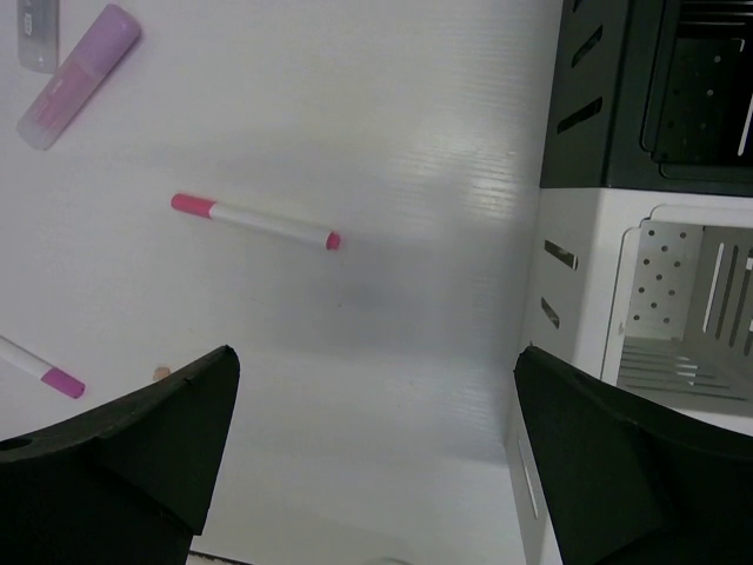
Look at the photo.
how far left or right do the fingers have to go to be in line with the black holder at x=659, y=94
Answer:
right 10.2 cm
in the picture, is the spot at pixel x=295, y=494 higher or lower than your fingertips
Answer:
lower
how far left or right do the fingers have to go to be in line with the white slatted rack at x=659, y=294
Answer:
right 16.9 cm
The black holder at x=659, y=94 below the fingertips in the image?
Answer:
no
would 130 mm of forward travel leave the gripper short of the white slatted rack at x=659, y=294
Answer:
no
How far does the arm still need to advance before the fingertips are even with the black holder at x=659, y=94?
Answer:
about 7.7 cm
